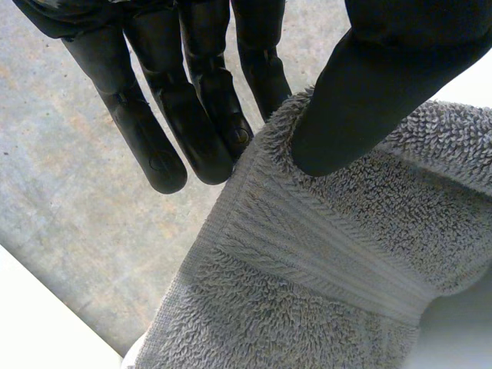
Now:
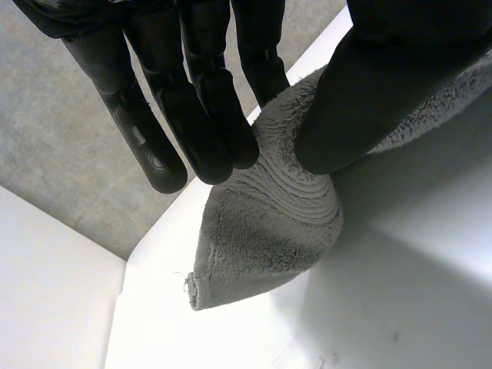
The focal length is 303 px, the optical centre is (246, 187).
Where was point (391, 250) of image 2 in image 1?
out of view
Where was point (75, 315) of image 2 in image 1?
out of view
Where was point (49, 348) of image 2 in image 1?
out of view
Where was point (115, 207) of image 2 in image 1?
[125, 297]
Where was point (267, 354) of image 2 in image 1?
out of view
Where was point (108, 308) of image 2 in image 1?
out of view
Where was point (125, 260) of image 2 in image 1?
[122, 357]
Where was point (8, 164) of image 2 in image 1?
[34, 241]
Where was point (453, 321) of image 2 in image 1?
out of view
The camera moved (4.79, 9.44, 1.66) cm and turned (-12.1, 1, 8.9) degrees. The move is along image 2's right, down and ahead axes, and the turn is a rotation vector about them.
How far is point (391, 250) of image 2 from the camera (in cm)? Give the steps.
In image 1: out of view, so can't triangulate
Depth by eye ≈ 19.9 cm
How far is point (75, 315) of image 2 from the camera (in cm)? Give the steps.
In image 1: out of view, so can't triangulate
Depth by eye ≈ 47.4 cm
